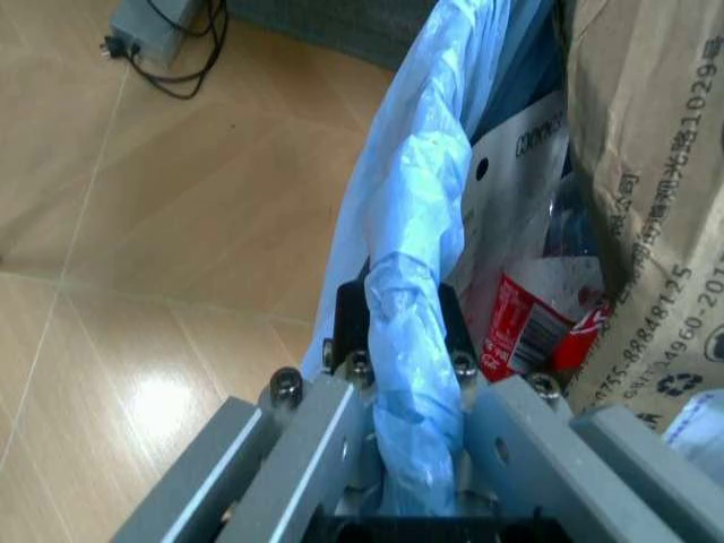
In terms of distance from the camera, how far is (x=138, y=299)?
2.483 ft

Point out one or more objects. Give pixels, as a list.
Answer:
- red-labelled bottle (531, 322)

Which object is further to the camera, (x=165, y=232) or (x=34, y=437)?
(x=165, y=232)

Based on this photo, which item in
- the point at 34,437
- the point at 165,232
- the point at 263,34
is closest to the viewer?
the point at 34,437

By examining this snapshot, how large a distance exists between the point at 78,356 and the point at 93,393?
0.206 ft

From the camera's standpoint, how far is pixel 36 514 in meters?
0.627

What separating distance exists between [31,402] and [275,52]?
2.640 feet

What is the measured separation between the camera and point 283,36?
1.031 metres

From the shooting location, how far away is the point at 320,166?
940 millimetres

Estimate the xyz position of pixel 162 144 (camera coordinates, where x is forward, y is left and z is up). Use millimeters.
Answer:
(865, 469, 229)

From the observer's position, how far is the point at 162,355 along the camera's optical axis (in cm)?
73.7

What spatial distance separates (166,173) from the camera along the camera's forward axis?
33.36 inches

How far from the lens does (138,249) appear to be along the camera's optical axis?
785 mm

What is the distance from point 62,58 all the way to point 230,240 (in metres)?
0.532

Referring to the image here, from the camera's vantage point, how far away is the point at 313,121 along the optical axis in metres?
0.974

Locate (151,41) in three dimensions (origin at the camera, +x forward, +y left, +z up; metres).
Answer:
(0.889, 0.511, 0.422)

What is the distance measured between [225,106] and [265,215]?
25.0cm

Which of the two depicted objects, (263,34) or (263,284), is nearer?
(263,284)
